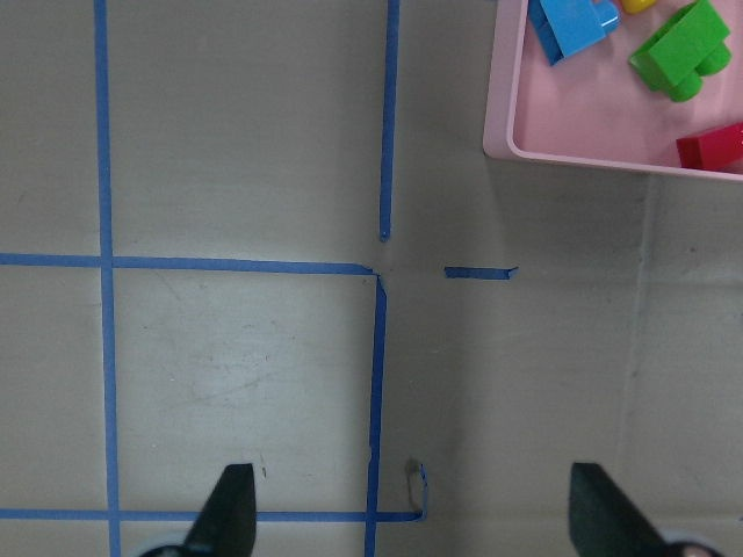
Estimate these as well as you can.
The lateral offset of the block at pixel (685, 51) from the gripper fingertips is 23.7 centimetres right.
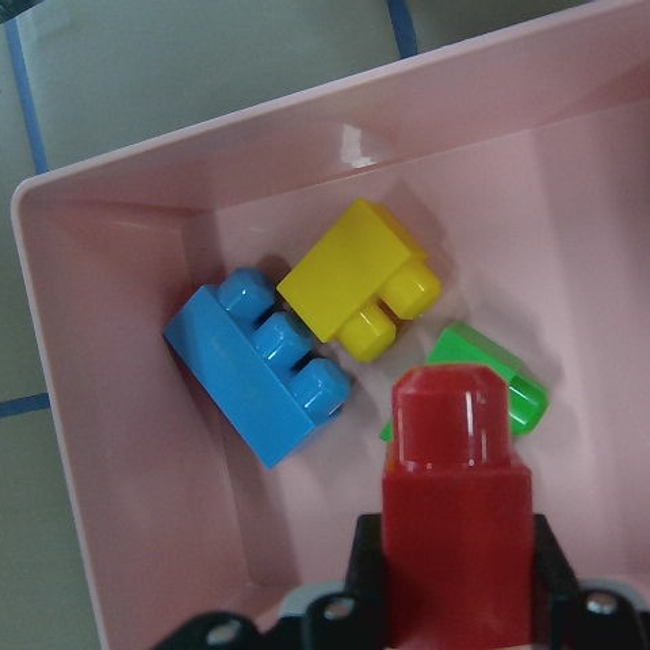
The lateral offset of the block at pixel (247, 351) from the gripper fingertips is 9.3 centimetres left.
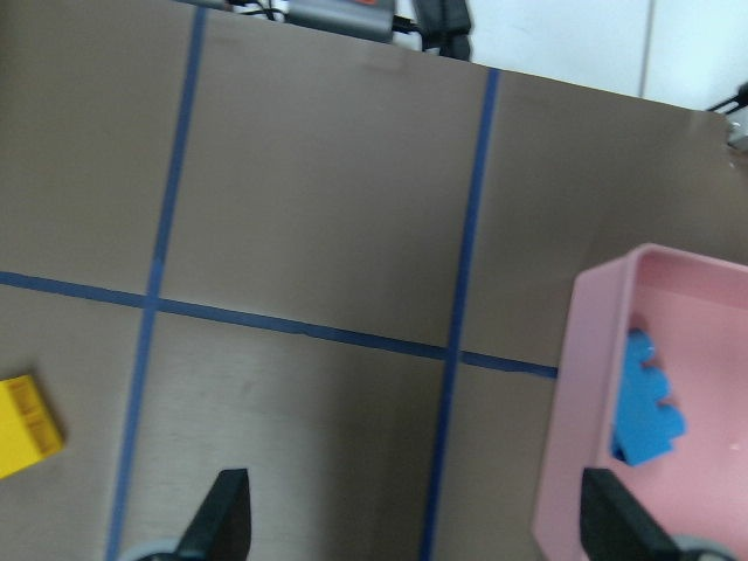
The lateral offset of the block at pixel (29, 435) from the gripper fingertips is 26.1 centimetres left.
